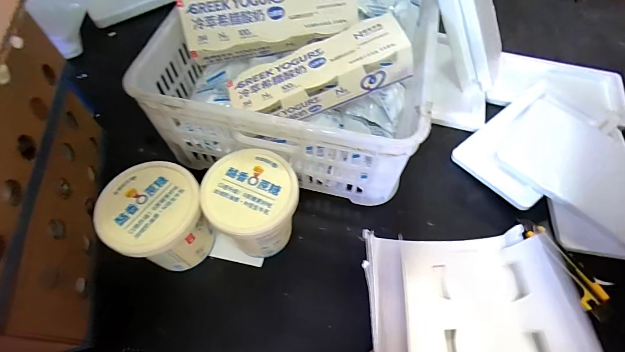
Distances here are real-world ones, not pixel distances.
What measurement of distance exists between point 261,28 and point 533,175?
48.1 cm

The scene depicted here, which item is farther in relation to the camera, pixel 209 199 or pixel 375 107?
pixel 375 107

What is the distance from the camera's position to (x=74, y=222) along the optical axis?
0.44m

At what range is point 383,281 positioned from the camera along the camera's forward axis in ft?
1.51

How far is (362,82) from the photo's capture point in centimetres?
48.3

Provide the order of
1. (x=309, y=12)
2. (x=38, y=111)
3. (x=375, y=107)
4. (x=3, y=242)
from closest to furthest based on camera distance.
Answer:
(x=3, y=242) < (x=38, y=111) < (x=309, y=12) < (x=375, y=107)

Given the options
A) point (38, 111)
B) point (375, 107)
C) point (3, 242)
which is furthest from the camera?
point (375, 107)

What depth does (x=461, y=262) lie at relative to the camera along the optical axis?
0.47 meters

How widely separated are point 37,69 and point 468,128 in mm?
668

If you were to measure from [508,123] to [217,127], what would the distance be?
48.7 cm

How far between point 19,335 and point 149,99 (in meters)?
0.30

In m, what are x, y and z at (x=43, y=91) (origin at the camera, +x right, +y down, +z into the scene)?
(-0.345, -0.108, 0.413)

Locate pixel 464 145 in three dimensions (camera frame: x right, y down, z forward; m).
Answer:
(0.268, -0.054, 0.568)

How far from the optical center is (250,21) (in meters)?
0.50

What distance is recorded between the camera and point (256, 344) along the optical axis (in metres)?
0.44

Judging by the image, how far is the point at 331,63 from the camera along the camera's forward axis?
1.545ft

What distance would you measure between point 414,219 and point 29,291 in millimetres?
503

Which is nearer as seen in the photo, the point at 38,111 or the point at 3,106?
the point at 3,106

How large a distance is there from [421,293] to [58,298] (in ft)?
1.52

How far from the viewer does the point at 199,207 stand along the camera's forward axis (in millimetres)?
383

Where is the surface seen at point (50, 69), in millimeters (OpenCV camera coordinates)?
(-352, -143, 434)

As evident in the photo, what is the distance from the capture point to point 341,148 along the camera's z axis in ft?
1.39
